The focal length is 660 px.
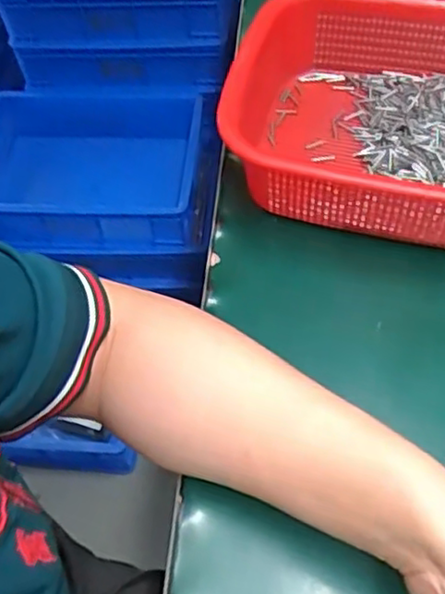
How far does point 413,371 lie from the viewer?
39.1 centimetres

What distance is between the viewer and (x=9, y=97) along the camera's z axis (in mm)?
1258

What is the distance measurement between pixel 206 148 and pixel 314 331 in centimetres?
90.2

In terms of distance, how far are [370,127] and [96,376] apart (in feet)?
0.951

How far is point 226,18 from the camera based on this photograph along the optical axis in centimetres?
113.8

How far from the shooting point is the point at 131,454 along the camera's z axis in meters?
1.121

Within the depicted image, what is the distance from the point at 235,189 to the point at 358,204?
0.306ft

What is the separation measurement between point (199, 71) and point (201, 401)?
3.244 ft

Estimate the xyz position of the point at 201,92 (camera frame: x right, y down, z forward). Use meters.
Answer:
(-0.039, -0.386, 1.218)

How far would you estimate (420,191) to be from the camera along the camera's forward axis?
37.6 centimetres

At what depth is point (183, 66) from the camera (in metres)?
1.189

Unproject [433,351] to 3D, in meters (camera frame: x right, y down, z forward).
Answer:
(0.127, 0.032, 0.398)

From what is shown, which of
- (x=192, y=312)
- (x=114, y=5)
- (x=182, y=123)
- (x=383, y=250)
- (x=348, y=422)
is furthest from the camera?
(x=182, y=123)

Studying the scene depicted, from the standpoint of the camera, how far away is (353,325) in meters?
0.413

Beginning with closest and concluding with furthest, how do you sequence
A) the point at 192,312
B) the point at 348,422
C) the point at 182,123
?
the point at 348,422 → the point at 192,312 → the point at 182,123

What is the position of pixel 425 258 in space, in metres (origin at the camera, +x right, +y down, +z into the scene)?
(0.135, -0.026, 0.437)

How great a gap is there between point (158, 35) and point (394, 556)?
1050 mm

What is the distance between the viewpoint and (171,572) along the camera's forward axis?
34.2 centimetres

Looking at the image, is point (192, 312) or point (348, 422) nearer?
point (348, 422)

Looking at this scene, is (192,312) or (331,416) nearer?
(331,416)

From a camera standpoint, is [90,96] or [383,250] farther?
[90,96]

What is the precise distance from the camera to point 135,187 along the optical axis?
4.411 feet

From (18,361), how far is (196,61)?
0.990 metres
